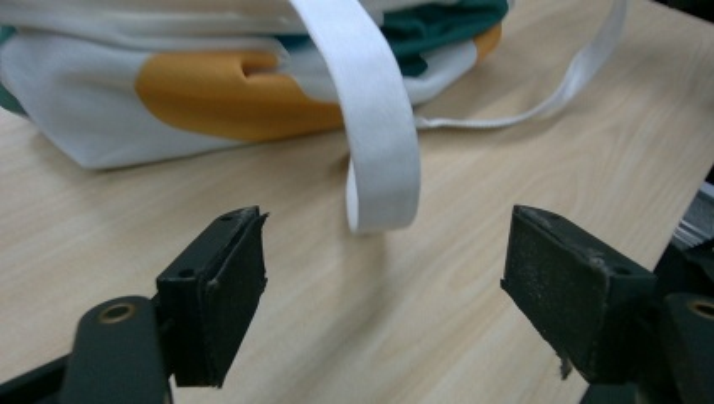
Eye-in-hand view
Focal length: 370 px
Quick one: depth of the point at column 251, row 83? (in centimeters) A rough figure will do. 15 cm
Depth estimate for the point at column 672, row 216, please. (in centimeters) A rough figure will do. 22 cm
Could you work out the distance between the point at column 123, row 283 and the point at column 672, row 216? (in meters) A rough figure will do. 0.30 m
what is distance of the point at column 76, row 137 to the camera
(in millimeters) 171 mm
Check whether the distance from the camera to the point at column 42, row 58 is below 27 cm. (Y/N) Y
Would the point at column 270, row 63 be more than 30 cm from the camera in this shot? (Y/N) N
